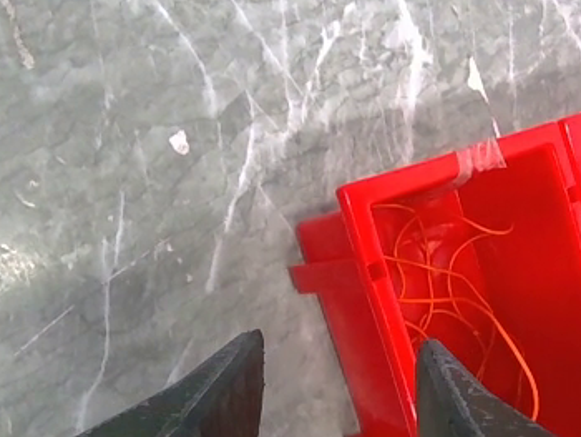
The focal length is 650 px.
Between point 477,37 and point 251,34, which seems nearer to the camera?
point 251,34

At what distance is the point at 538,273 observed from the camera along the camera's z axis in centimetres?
31.9

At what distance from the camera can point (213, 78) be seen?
0.317m

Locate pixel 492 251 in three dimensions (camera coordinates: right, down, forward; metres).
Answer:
(0.110, 0.018, 0.346)

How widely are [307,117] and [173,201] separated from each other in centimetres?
8.1

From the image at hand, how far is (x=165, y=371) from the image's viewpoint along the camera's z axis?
0.956 feet

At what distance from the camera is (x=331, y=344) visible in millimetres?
322

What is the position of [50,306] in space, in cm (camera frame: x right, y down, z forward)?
(-9.8, 3.7, 27.9)

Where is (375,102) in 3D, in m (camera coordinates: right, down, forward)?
(0.046, -0.061, 0.348)

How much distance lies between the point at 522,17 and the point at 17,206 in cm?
30.1

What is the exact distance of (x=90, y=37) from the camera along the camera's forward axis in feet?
0.981

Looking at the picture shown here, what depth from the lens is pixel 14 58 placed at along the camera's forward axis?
287 millimetres

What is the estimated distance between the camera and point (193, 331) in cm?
29.8

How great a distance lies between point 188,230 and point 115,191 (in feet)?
0.115

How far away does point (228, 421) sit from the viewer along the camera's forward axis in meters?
0.111

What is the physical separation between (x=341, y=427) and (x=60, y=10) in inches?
9.00

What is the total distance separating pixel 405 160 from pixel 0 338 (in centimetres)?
21.1

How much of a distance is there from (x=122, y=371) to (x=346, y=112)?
0.167 m

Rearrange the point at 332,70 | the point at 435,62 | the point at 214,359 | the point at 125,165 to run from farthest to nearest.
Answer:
the point at 435,62, the point at 332,70, the point at 125,165, the point at 214,359

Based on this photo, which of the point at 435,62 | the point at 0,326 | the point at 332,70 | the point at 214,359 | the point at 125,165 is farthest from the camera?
the point at 435,62

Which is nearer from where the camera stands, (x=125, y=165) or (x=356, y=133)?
(x=125, y=165)

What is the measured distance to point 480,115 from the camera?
1.225 ft
